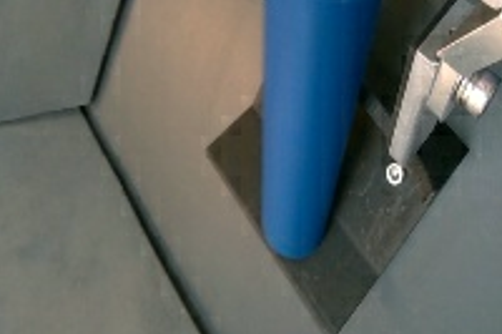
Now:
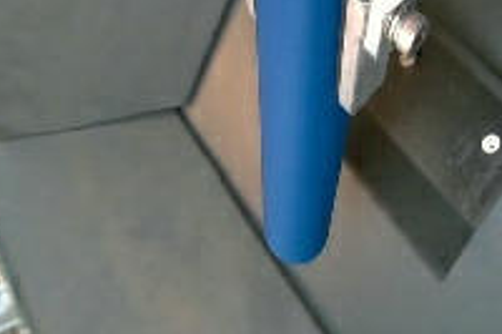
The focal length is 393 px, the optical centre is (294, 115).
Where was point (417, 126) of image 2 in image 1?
hidden
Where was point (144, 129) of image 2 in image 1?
[44, 130]
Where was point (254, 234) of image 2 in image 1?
[156, 255]
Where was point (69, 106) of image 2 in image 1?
out of view
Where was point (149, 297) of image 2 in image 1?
[29, 328]
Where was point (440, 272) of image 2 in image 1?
[329, 330]
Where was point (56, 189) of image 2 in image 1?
out of view
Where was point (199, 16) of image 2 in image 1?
[93, 3]
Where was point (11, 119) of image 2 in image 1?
out of view
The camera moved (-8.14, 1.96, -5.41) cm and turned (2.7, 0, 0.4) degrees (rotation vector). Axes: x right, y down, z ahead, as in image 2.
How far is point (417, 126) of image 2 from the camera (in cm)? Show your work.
In image 1: hidden, so can't triangulate
Depth ≈ 30.3 cm
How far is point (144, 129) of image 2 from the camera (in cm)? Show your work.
In image 1: (44, 130)
Lens distortion: small
With the camera's turn undone = (44, 130) rotated by (-2.7, 0, -0.4) degrees = (43, 150)
Disparity in x = 43 - 144 = -101 px
Pixels from centre = 43 - 294 = -251 px
Depth = (focal length * move right - pixels from centre * move ahead) / disparity = (393 * (-8.14) - (-251) * (-5.41)) / (-101) = (-3199.02 - 1357.91) / (-101) = -4556.93 / (-101) = 45.1 cm
